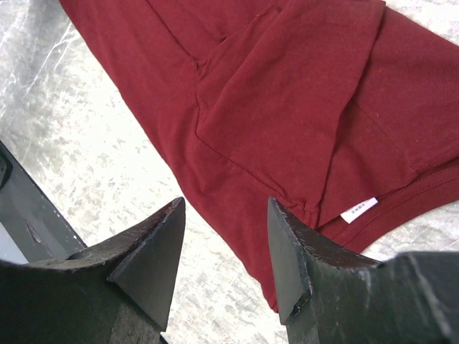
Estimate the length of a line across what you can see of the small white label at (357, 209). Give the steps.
Physical size ≈ 3.0 cm
Edges: (344, 219), (373, 198)
Size in the image = √((373 - 344)² + (219 - 198)²) = 36 px
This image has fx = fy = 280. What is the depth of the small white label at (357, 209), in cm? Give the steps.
Depth = focal length · physical size / size in the image = 280 · 3.0 / 36 = 23.3 cm
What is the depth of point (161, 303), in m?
0.102
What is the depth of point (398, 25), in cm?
22.2
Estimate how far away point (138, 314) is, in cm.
7.9
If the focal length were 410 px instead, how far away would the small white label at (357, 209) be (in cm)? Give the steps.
Depth = focal length · physical size / size in the image = 410 · 3.0 / 36 = 34.2 cm
